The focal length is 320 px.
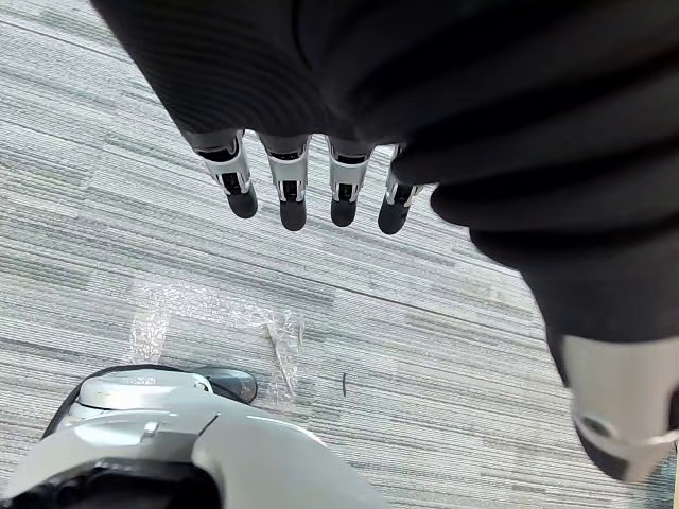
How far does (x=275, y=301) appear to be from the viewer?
0.59 m

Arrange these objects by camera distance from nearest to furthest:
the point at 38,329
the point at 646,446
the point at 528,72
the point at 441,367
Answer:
the point at 528,72
the point at 646,446
the point at 38,329
the point at 441,367

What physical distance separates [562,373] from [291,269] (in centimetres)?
55.1

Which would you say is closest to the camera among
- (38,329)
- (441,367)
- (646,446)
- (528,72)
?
(528,72)

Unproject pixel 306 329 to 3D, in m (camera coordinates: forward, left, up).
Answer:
(0.602, 0.080, -0.122)

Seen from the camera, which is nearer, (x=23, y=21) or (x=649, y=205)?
(x=649, y=205)

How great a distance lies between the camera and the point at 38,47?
1.815 feet

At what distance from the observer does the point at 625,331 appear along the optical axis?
6.5 cm

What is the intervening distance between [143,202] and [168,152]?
102 millimetres

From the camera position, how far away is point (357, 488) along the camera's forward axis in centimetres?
11.7

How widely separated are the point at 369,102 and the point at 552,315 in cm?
6.2

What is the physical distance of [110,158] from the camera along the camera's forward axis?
0.56 meters

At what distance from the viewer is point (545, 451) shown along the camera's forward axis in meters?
0.71

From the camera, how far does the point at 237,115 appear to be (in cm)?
8.3

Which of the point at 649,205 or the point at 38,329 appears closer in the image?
the point at 649,205

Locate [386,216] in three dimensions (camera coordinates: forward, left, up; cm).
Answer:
(18.4, -2.2, 2.7)

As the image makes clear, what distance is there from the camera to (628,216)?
0.164ft

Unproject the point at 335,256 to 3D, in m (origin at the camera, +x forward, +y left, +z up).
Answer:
(0.635, 0.026, 0.017)

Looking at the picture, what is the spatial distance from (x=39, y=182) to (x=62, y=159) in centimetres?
5.2

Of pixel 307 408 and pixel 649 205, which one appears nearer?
pixel 649 205

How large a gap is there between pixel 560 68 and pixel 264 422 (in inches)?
5.34

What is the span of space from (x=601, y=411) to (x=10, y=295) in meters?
0.72

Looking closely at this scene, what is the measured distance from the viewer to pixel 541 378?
73.1 centimetres
